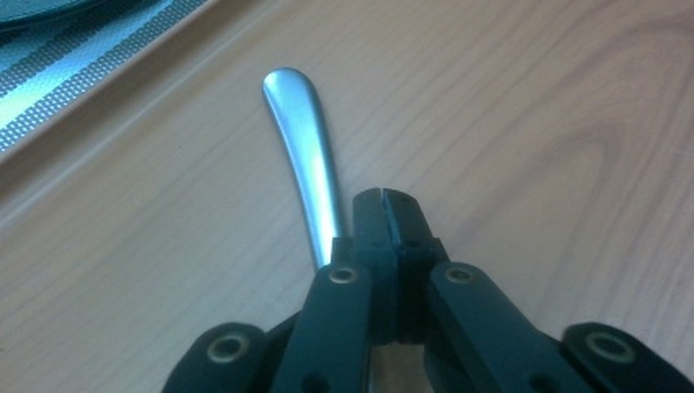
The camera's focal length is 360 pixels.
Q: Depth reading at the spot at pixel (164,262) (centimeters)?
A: Maybe 11.1 cm.
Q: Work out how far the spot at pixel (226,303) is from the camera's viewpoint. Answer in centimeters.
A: Depth: 10.8 cm.
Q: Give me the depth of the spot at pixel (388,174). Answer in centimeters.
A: That's 12.4 cm.
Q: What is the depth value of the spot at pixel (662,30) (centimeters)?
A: It's 15.1 cm away.
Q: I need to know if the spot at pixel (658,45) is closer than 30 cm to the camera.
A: yes
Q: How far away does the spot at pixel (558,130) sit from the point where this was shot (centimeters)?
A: About 13.2 cm from the camera.
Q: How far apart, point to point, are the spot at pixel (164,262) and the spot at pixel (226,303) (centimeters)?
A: ~2.4 cm
